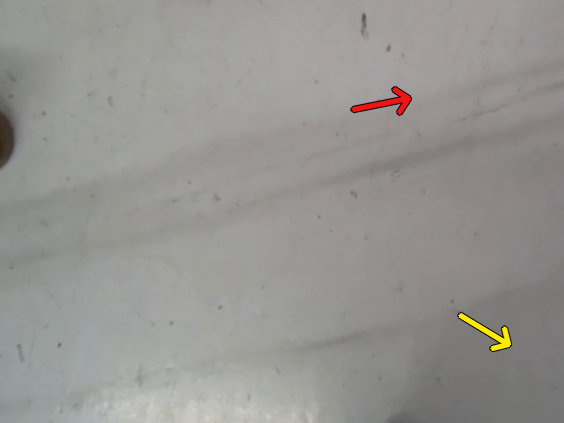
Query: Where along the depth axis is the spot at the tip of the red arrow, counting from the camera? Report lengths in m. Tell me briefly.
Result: Roughly 0.103 m from the viewpoint.
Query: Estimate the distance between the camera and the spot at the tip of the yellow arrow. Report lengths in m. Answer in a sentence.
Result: I'd say 0.100 m.
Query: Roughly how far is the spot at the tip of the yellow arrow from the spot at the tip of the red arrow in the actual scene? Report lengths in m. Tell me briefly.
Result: Around 0.052 m.
